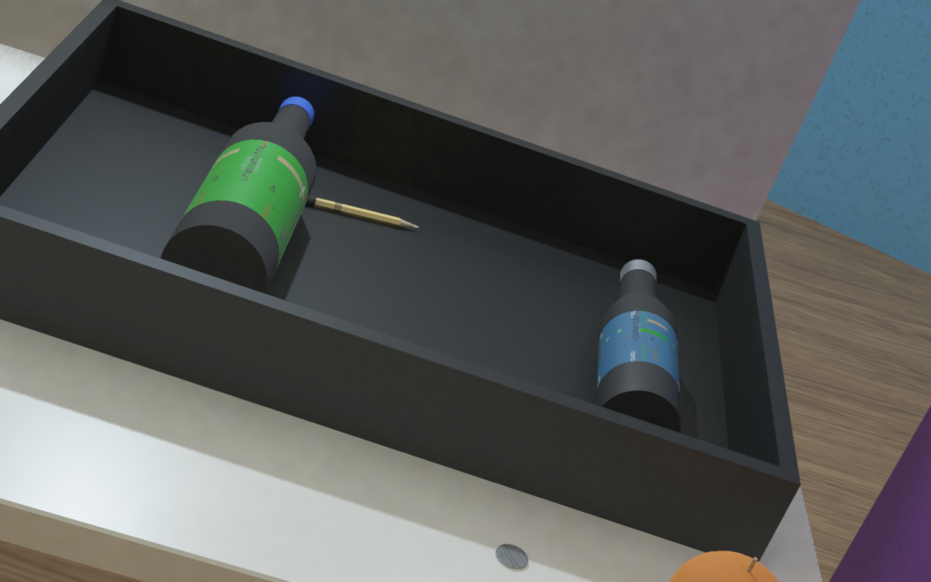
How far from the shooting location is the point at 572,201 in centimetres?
137.1

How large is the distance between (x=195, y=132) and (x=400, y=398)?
16.48 inches

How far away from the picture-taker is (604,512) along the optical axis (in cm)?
105.3

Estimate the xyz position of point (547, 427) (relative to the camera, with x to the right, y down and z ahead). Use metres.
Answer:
(0.054, 0.090, 1.025)

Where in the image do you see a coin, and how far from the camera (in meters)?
[511, 556], 0.985 meters

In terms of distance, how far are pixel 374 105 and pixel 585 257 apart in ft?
0.75

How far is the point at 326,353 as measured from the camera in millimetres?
1015

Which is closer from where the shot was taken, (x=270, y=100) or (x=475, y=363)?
(x=475, y=363)

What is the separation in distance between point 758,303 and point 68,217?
53.7 centimetres

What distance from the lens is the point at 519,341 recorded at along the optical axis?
1214 millimetres

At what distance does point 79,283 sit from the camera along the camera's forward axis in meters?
1.01

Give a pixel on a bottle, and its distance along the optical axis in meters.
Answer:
(639, 352), 1.137 meters

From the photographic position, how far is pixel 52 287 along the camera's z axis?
1012mm

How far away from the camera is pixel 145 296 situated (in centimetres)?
100.8

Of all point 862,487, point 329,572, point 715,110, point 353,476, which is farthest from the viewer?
point 862,487

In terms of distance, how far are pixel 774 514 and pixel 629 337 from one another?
0.18 meters

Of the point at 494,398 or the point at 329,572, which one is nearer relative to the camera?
the point at 329,572

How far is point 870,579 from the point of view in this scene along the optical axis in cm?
152.3

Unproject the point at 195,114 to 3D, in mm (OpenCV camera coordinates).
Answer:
(-236, -154, 1365)
